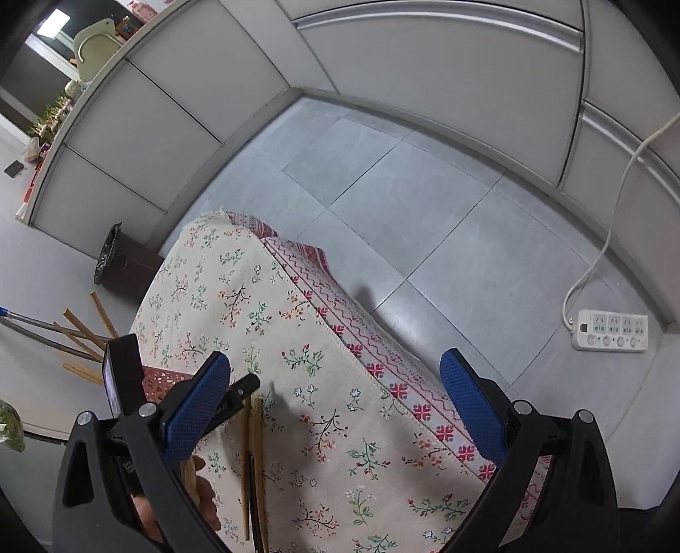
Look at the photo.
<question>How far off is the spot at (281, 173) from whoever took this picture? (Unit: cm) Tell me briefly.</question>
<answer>The estimated depth of the spot at (281, 173) from the camera is 83.3 centimeters.</answer>
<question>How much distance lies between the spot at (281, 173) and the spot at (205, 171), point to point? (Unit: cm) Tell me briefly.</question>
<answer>The spot at (281, 173) and the spot at (205, 171) are 46.3 centimeters apart.</answer>
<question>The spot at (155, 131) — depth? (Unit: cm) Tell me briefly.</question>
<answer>From the viewpoint of this photo, the spot at (155, 131) is 73.7 centimeters away.</answer>
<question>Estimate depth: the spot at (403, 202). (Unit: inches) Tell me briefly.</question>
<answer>The spot at (403, 202) has a depth from the camera of 23.1 inches.</answer>
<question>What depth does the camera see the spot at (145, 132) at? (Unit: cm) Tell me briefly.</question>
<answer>Looking through the camera, the spot at (145, 132) is about 70.9 centimeters away.</answer>
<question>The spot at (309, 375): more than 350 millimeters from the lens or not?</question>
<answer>No.</answer>
